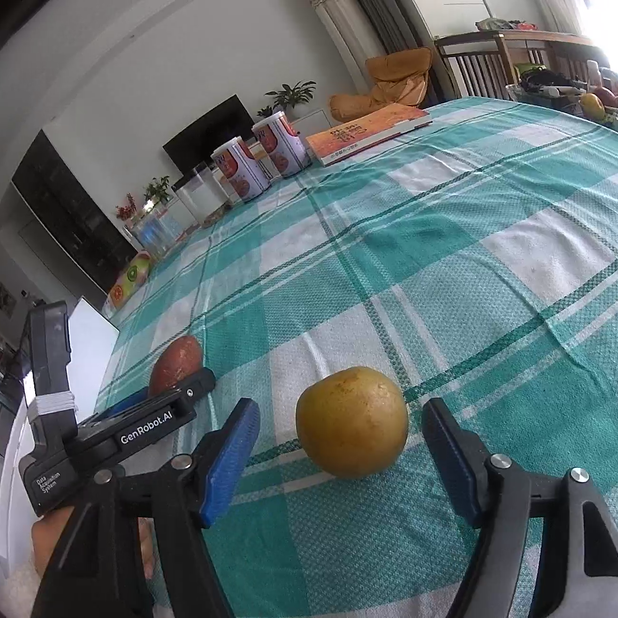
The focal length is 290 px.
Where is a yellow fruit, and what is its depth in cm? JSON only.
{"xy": [352, 419], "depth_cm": 10.4}
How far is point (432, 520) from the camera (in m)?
0.100
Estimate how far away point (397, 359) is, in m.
0.159
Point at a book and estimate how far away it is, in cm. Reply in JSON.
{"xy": [338, 142], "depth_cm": 42.1}
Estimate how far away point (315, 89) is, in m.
2.077
